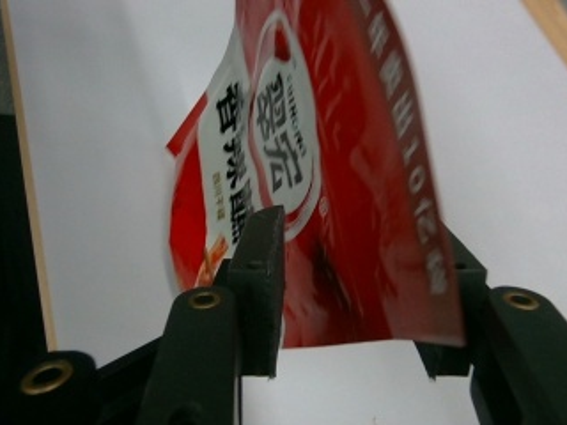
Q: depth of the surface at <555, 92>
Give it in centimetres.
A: 36.4
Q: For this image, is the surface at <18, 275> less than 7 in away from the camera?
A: no
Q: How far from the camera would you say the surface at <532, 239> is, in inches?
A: 11.7
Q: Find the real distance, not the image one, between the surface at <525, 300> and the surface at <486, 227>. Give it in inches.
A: 10.0
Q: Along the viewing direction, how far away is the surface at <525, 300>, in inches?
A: 2.8
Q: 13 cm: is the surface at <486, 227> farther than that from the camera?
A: yes
